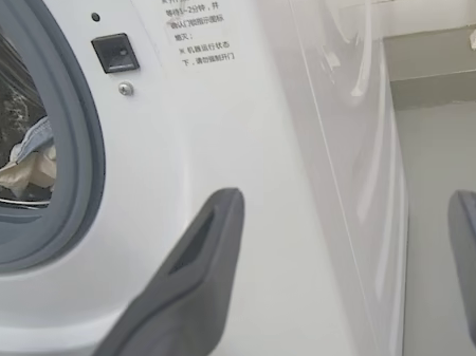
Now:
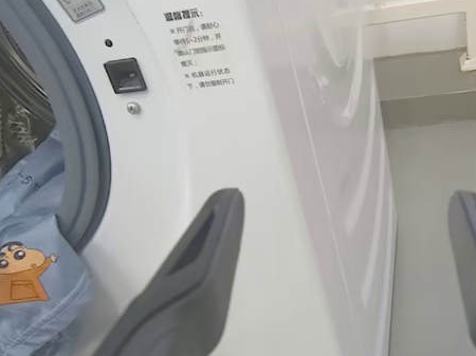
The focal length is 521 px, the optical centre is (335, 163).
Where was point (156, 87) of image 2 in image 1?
[149, 65]
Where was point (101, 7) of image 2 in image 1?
out of view
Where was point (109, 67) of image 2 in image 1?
[97, 44]
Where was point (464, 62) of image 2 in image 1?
[475, 40]
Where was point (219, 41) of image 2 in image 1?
[216, 11]
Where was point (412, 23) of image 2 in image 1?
[419, 1]
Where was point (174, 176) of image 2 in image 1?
[172, 163]
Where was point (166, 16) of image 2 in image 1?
out of view
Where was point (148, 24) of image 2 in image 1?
out of view
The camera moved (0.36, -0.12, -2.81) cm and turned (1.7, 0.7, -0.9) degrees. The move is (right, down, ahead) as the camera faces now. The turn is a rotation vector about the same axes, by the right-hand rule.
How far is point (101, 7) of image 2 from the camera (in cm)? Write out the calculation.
Match in image 1: out of view, so can't triangulate
Depth ~ 30.8 cm
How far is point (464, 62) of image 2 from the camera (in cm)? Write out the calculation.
Match in image 1: (475, 40)
Lens distortion: small
Without the rotation = (475, 40) rotated by (-1.7, -0.7, 0.9) degrees = (469, 59)
Disparity in x = 469 - 464 = 5 px, too small to triangulate
Depth ~ 120.7 cm
